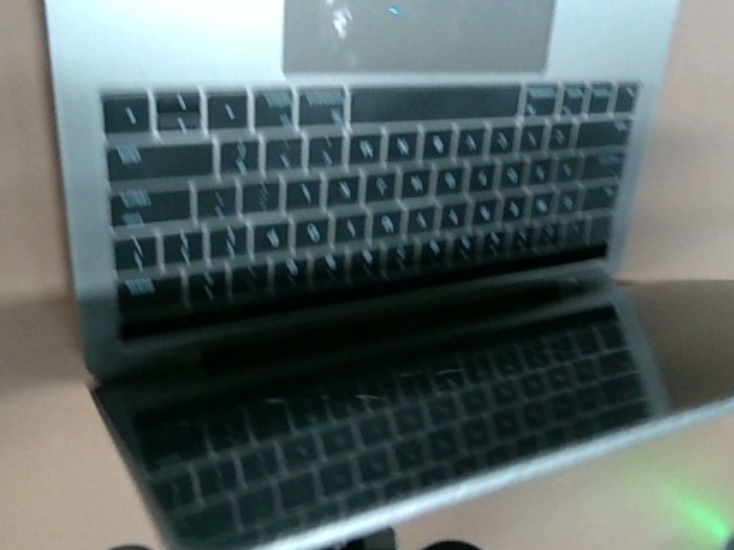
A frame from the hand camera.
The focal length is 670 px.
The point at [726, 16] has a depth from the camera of 37.0 centimeters.
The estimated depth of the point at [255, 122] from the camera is 26.6 centimeters.
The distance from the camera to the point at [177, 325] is 28.7 centimeters.
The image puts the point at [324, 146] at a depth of 28.4 centimeters.
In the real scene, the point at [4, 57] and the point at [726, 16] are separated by 36.6 centimeters, point to point.
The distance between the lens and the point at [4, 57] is 22.0 centimeters.
